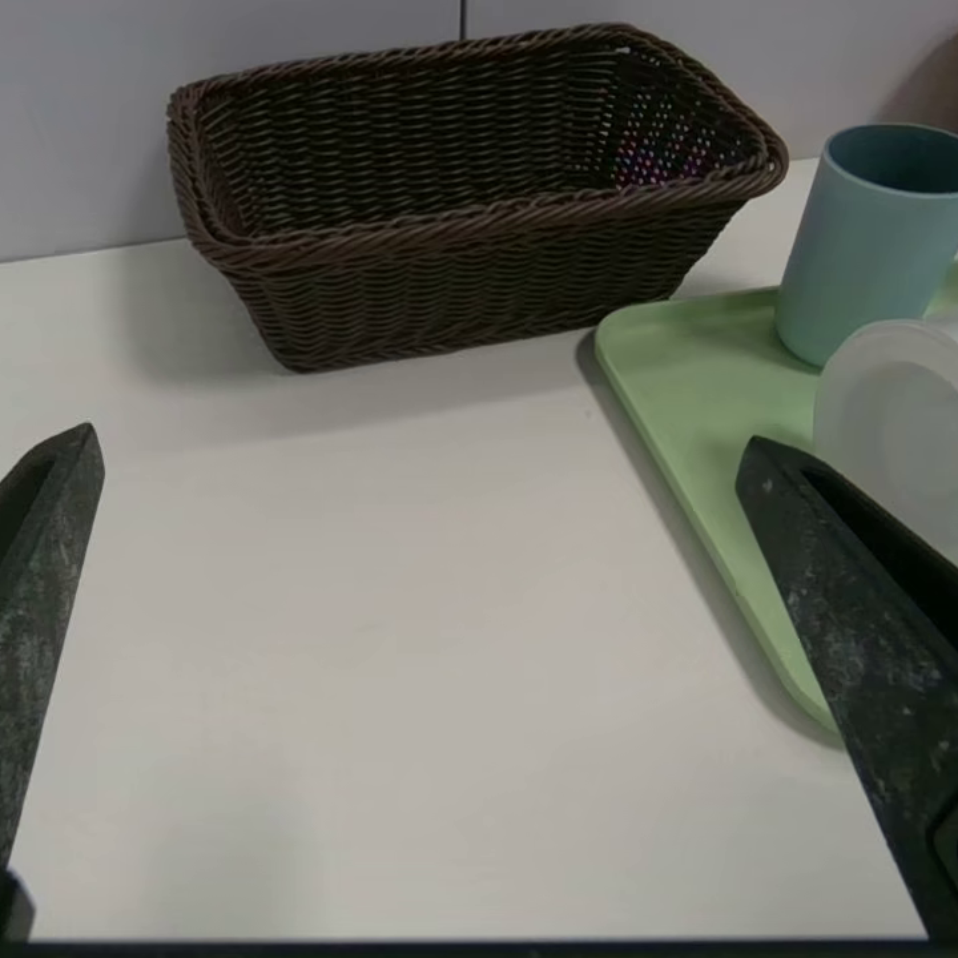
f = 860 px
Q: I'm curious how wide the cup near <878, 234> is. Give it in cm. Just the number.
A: 7.0
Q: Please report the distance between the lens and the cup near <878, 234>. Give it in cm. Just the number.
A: 38.1
